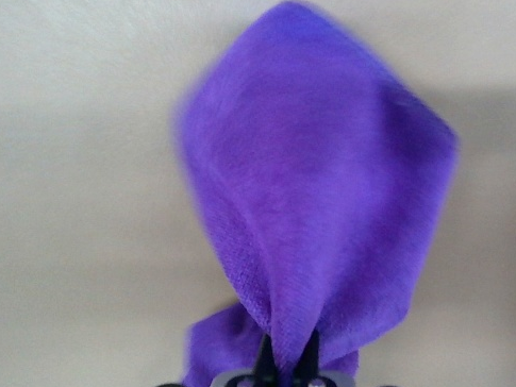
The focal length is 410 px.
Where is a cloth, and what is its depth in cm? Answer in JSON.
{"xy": [319, 165], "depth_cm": 15.8}
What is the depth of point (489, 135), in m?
0.203
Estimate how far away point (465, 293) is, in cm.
23.5
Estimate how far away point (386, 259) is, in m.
0.169
